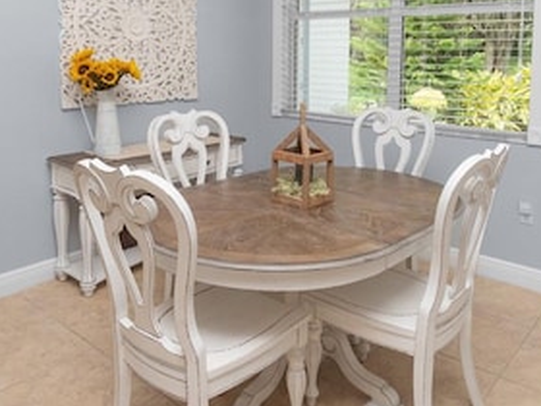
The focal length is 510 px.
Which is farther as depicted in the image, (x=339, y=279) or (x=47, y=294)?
(x=47, y=294)

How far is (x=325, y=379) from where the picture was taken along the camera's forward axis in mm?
2317

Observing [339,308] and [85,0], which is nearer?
[339,308]

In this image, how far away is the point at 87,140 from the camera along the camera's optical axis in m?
3.17

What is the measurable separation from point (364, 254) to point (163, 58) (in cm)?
234

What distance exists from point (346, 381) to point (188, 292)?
3.77 feet

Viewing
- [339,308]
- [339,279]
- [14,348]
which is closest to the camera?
[339,279]

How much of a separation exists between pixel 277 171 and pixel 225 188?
0.24 m

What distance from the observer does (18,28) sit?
270 centimetres

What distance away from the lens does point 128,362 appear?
172 cm

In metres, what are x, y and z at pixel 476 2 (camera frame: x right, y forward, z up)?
(1.24, 2.83, 1.20)

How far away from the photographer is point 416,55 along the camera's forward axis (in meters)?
3.16

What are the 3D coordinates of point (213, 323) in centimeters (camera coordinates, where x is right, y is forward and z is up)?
(-17, 174, -36)

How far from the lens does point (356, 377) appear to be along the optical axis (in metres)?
2.15

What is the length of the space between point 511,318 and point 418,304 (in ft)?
3.87

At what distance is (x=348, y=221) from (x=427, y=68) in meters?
1.77

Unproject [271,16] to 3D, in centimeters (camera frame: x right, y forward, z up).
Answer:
(1, 381, 148)

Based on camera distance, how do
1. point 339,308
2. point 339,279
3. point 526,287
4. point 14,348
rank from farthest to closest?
point 526,287, point 14,348, point 339,308, point 339,279

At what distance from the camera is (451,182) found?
1.45 metres

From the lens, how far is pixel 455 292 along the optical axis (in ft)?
5.85

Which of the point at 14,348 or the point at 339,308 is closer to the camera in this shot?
the point at 339,308

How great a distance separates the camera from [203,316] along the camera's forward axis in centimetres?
178

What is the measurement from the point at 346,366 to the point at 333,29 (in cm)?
236
